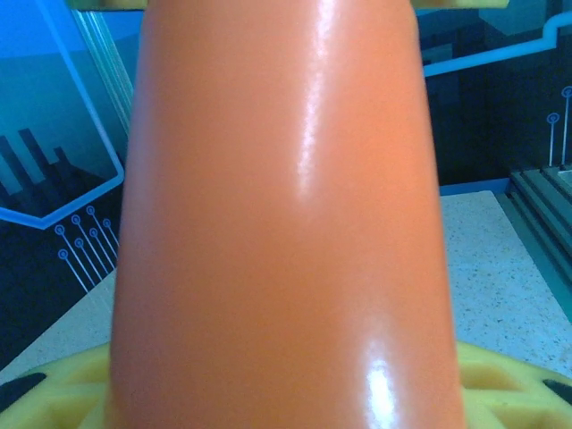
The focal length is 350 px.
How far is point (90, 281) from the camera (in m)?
0.643
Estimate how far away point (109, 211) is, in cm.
70.2
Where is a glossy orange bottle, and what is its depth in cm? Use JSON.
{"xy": [282, 297], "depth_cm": 4.5}
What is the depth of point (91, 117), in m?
0.682
